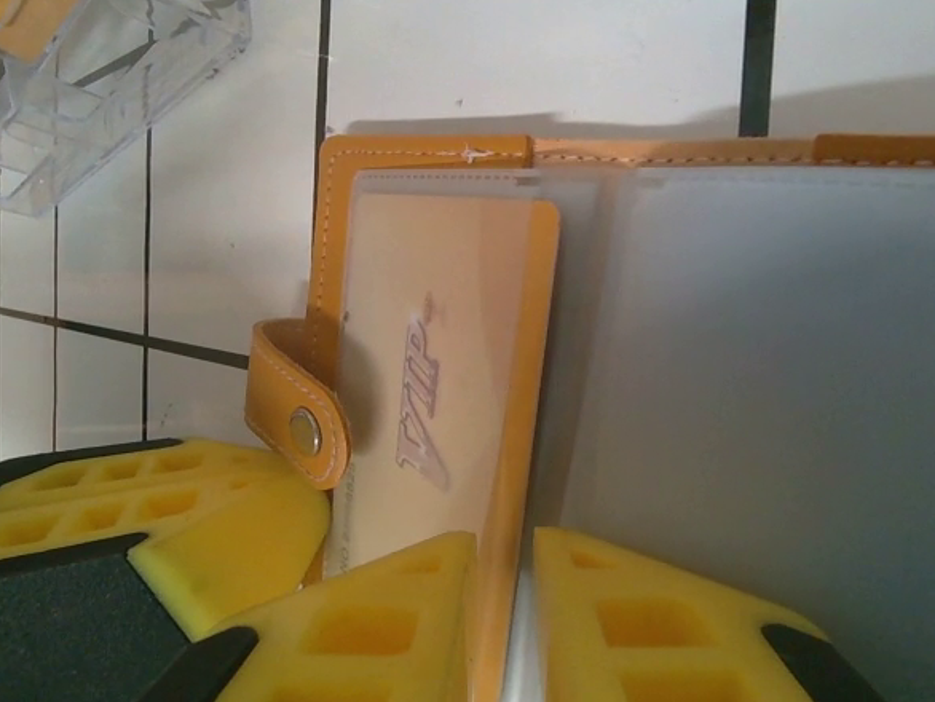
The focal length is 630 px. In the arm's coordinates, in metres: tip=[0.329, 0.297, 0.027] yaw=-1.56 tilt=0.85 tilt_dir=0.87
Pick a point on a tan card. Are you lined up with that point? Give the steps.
Tan card: pixel (449, 281)
Going straight down, the gripper lands at: (517, 557)
Offset right in the picture ≈ -0.013 m
Offset up in the picture ≈ 0.043 m
Picture right, in the arm's axes = (cos(yaw), sin(yaw)) = (cos(-1.56), sin(-1.56)) = (0.011, -1.000)
Picture up, in the arm's axes = (-sin(yaw), cos(yaw)) = (1.000, 0.011)
Move = offset right · picture right + offset up · picture up = -0.013 · (0.011, -1.000) + 0.043 · (1.000, 0.011) = (0.043, 0.013) m
New position = tip + move = (0.329, 0.297) + (0.043, 0.013) = (0.372, 0.310) m
Length of the move = √(0.043² + 0.013²) = 0.045 m
Lined up (within 0.02 m)? 0.045 ≥ 0.02, so no
